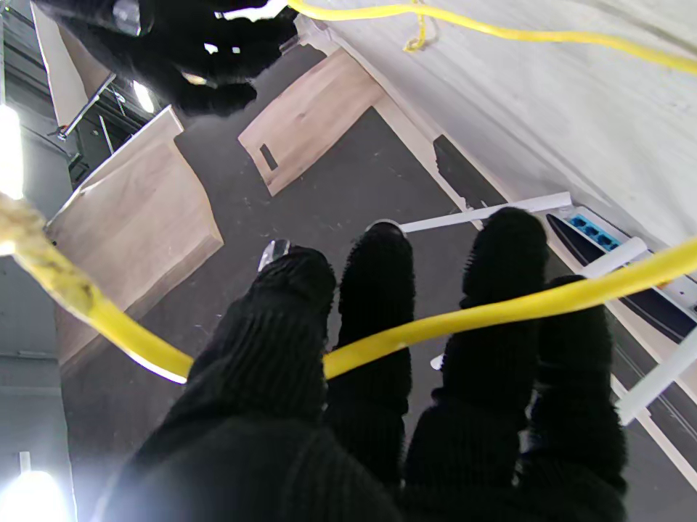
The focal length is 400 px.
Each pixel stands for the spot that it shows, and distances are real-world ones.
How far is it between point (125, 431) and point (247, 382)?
38.98 inches

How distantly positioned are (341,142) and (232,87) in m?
0.563

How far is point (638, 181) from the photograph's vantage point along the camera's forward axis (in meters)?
0.273

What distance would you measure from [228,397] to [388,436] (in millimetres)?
57

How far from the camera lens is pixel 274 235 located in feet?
2.729

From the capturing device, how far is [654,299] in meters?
0.342

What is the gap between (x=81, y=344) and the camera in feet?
3.318

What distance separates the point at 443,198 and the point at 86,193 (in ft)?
3.709

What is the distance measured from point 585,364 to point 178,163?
3.614ft

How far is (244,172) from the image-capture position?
0.924 metres

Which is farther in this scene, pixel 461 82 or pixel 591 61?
pixel 461 82

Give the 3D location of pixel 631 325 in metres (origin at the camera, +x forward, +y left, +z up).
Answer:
(0.514, -0.356, -0.082)

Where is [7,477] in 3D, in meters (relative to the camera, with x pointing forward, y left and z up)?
(1.689, 1.543, -0.980)

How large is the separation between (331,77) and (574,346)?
888 millimetres

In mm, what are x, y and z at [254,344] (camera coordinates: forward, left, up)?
(73, 18, -15)

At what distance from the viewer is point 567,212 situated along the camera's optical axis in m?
0.390

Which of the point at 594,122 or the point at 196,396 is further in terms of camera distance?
the point at 594,122

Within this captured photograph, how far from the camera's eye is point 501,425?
0.099m

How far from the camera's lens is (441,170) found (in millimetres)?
692

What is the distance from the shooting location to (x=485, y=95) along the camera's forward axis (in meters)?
0.382

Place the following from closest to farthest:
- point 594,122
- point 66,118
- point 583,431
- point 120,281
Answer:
point 583,431, point 594,122, point 120,281, point 66,118

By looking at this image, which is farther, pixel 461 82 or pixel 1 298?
pixel 1 298

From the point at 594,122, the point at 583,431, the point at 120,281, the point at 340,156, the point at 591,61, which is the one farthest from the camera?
the point at 120,281
